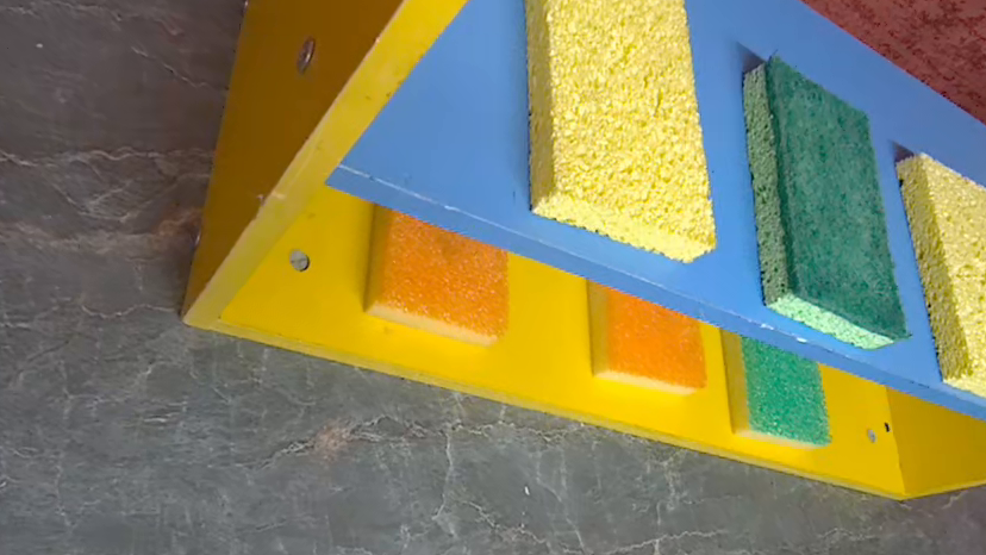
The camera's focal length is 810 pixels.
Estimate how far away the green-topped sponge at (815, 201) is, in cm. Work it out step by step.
Real size: about 12.1 cm
Opposite edges: (792, 67), (839, 339)
Size in pixels = sqrt((839 - 792)^2 + (339 - 67)^2) = 276 px
Distance from the camera = focal length * real size / size in pixels = 810 * 12.1 / 276 = 35.5 cm
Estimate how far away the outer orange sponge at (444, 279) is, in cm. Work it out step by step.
Real size: about 7.1 cm
Opposite edges: (371, 260), (507, 296)
Size in pixels = sqrt((507 - 371)^2 + (296 - 260)^2) = 141 px
Distance from the camera = focal length * real size / size in pixels = 810 * 7.1 / 141 = 40.8 cm
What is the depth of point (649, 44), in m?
0.33
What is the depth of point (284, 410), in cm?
35.5
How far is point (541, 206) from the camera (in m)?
0.28
